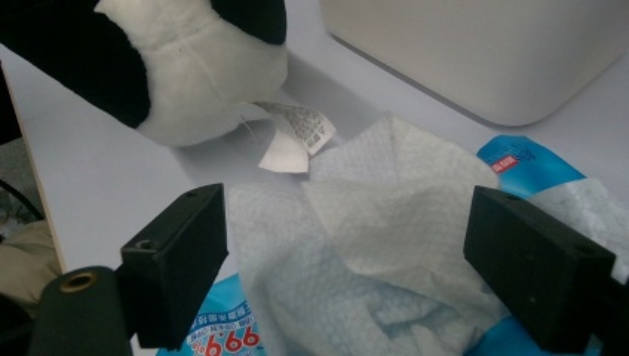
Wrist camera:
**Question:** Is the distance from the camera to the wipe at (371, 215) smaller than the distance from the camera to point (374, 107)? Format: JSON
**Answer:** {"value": true}

